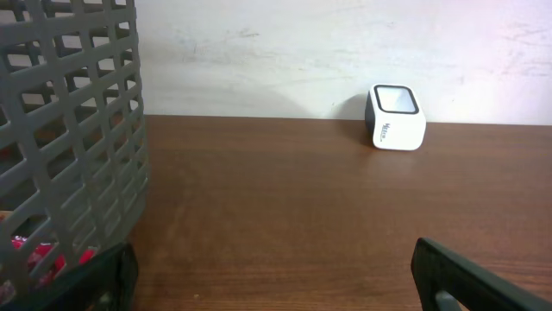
The lateral move that lines the hand up with the grey lattice crate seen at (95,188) is 14 centimetres to the left.
The approach depth from the fingertips to the grey lattice crate is about 12 centimetres.
